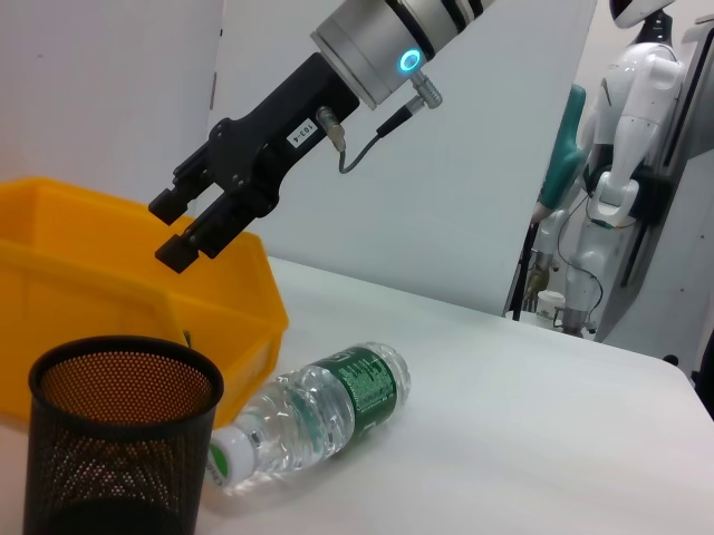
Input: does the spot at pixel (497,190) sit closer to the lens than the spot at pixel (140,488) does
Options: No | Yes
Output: No
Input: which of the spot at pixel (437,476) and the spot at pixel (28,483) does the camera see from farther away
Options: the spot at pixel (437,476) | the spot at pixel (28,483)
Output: the spot at pixel (437,476)
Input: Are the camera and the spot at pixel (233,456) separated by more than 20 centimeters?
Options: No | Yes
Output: Yes
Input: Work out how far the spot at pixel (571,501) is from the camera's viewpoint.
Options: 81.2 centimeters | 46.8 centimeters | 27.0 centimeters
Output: 46.8 centimeters
